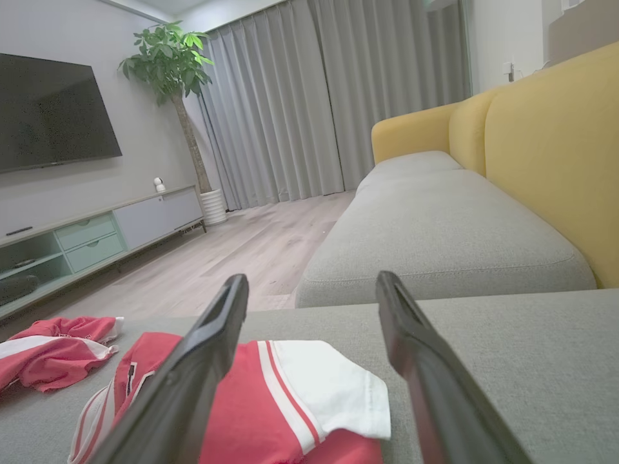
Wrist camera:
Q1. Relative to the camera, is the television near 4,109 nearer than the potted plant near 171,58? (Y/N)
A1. Y.

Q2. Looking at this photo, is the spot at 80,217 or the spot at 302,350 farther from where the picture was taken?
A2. The spot at 80,217.

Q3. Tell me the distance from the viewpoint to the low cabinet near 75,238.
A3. 6.5 ft.

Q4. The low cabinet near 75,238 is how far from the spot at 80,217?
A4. 0.4 ft.

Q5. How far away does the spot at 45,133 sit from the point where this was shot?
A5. 7.1 ft.

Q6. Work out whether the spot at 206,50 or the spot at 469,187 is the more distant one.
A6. The spot at 206,50.

